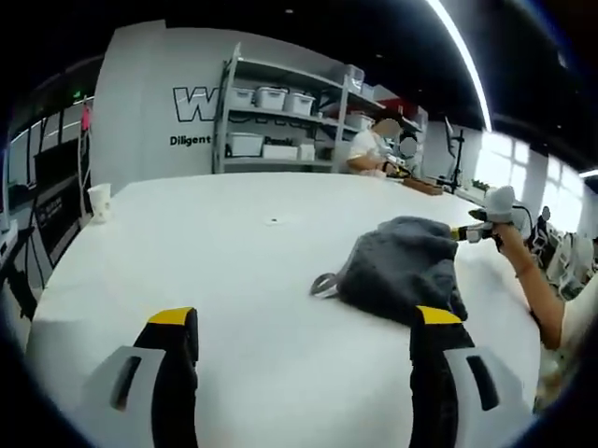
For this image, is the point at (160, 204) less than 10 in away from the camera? no
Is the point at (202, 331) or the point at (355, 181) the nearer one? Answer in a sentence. Of the point at (202, 331) and the point at (355, 181), the shallower in depth is the point at (202, 331).
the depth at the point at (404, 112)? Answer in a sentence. The distance from the camera to the point at (404, 112) is 161.5 in.
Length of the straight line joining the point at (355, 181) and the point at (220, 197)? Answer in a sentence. The segment joining the point at (355, 181) and the point at (220, 197) has a length of 30.5 in.
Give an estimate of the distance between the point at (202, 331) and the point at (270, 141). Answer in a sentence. The vector from the point at (202, 331) to the point at (270, 141) has a length of 109.8 in.
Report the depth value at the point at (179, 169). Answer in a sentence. Seen from the camera, the point at (179, 169) lies at a depth of 80.8 in.
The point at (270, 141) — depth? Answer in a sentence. The distance from the camera to the point at (270, 141) is 102.7 in.
